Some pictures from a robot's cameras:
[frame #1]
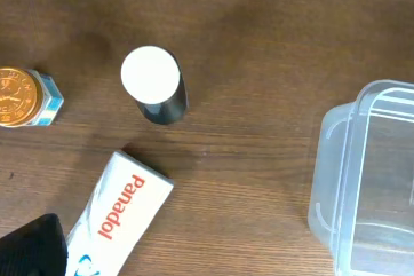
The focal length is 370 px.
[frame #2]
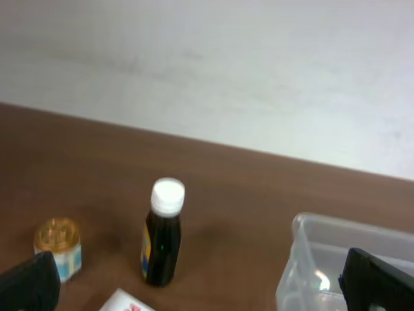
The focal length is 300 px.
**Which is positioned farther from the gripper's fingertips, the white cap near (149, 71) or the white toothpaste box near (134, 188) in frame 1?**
The white toothpaste box

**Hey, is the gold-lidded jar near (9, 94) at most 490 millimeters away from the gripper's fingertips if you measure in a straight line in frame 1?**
Yep

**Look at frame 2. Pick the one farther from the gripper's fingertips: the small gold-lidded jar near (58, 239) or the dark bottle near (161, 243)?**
The small gold-lidded jar

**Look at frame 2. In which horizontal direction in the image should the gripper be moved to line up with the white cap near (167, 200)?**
Left

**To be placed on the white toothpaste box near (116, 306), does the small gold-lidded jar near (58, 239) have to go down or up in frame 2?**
Down

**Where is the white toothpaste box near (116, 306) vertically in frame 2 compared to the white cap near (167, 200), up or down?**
Down

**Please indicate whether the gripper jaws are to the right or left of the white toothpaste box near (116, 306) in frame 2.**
Right

